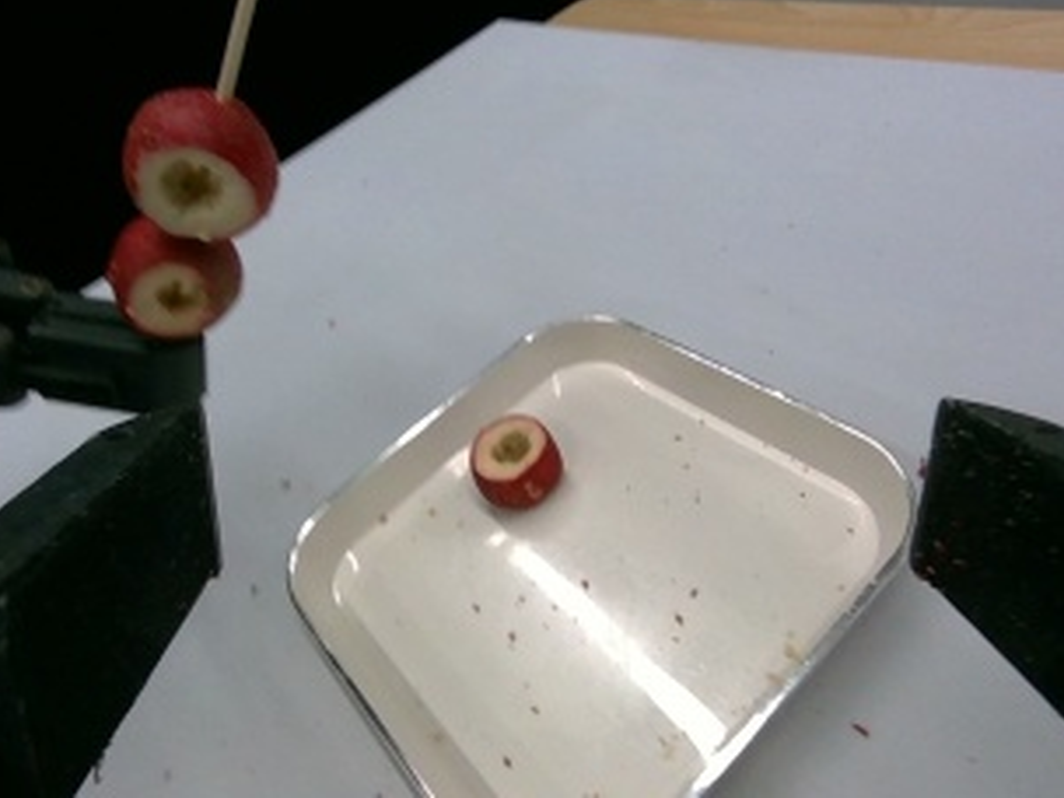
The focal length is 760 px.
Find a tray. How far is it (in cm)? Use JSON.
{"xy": [733, 729], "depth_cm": 18.4}
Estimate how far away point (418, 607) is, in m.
0.240
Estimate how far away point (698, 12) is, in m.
0.534
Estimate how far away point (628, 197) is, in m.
0.370
